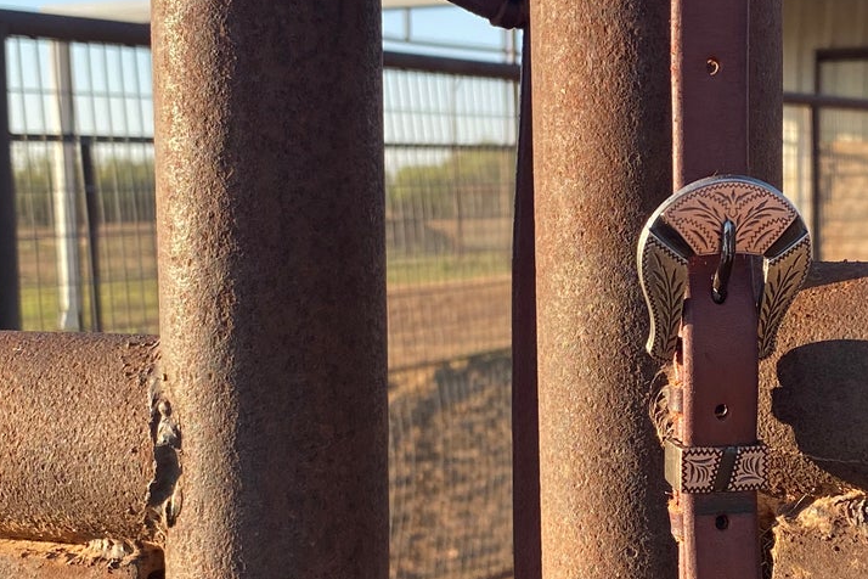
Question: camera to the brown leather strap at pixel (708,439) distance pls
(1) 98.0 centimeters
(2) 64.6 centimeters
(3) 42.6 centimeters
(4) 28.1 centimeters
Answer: 2

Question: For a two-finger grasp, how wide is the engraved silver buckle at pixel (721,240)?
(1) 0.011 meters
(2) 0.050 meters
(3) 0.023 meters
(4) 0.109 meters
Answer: 2

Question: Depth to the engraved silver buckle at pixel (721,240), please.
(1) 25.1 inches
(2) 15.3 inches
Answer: 1

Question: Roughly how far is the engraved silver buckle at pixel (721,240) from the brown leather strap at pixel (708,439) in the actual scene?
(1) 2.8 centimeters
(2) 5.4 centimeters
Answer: 2

